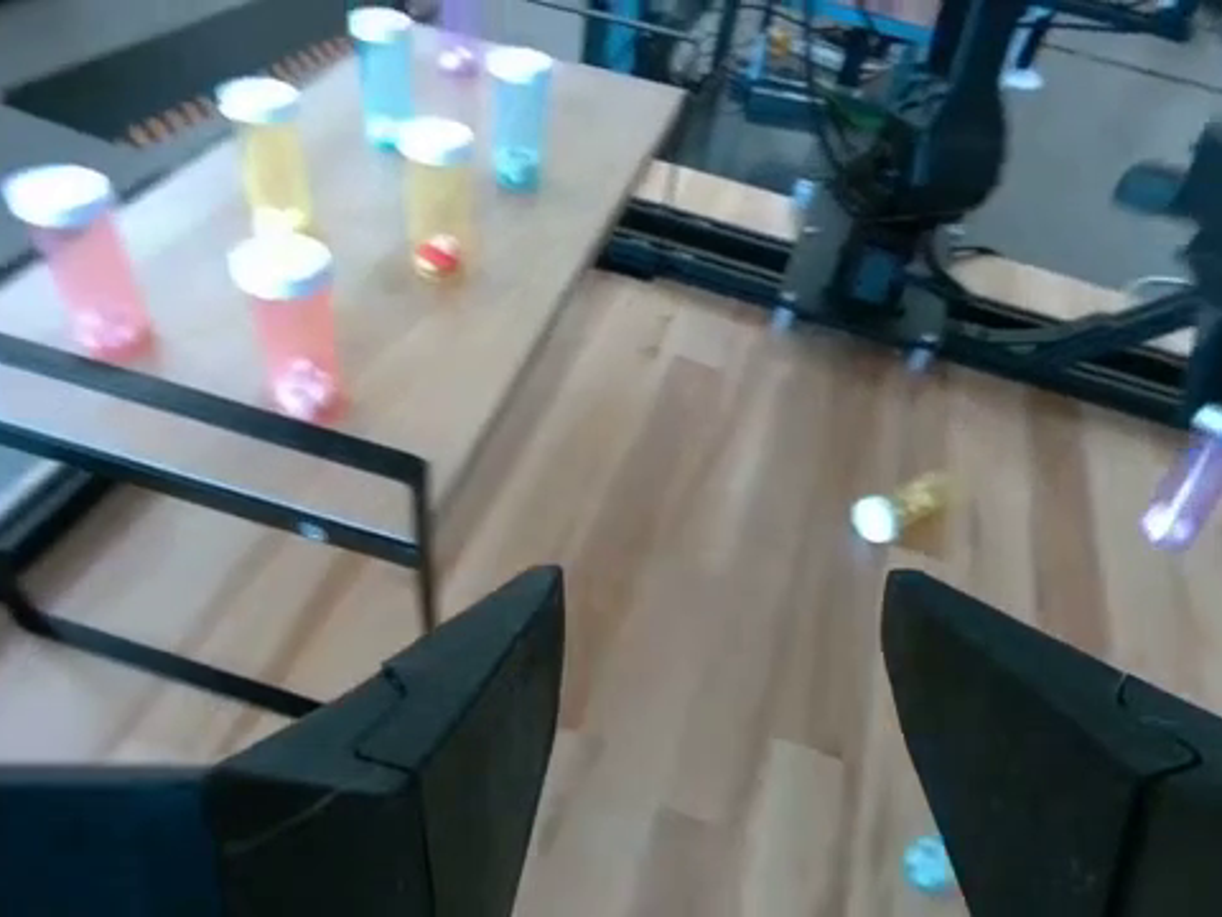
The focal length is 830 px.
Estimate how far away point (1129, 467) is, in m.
0.569
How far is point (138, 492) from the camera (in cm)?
43.2
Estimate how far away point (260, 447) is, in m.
0.275
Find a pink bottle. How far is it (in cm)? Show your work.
Pixel: (57, 194)
Endpoints: (44, 167), (135, 349)
Apparent size = sqrt((135 - 44)**2 + (349 - 167)**2) = 203 px
Physical size ~ 6.4 cm
Depth = focal length * physical size / apparent size = 830 * 6.4 / 203 = 26.2 cm
